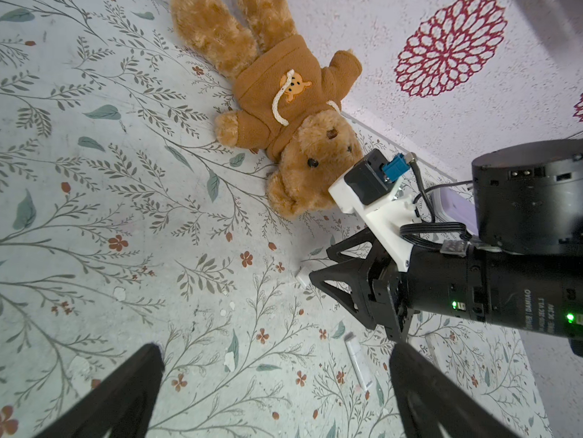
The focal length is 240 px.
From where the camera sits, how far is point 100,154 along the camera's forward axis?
238mm

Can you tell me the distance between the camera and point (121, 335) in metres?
0.20

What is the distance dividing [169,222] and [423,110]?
0.58 m

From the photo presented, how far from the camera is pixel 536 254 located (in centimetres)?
16.1

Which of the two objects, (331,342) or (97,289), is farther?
(331,342)

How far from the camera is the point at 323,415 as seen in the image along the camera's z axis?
10.59 inches

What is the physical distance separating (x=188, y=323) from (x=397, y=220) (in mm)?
211

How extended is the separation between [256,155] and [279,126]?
54 mm

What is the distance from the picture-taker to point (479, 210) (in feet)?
0.58

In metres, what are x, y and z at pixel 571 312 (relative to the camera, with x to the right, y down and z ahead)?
(0.171, 0.053, 0.157)

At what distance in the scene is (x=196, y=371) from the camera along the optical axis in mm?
221

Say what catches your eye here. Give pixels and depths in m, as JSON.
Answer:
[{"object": "slim white usb drive", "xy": [358, 364], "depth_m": 0.308}]

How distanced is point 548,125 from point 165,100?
0.84 metres

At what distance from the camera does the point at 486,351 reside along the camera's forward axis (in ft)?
1.60

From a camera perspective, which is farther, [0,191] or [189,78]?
[189,78]

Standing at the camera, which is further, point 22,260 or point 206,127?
point 206,127

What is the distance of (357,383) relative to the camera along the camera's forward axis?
30.6cm

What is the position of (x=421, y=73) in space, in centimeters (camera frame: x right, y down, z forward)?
(25.4, -26.8, 49.1)
